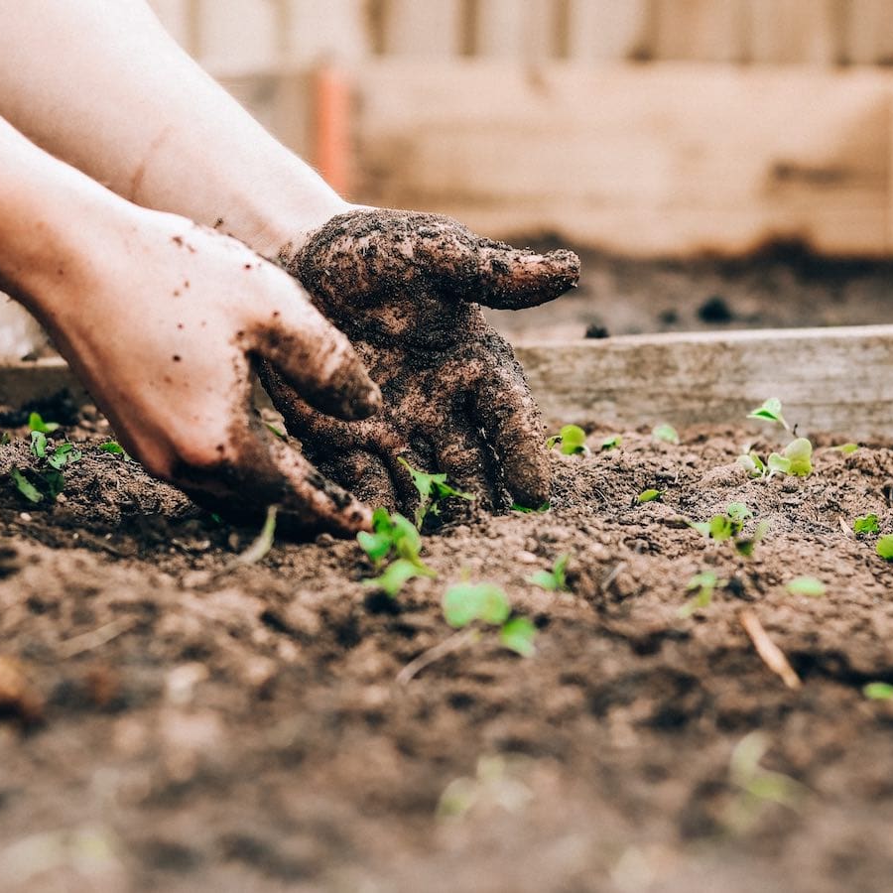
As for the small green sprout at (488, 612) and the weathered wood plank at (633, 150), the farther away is the weathered wood plank.
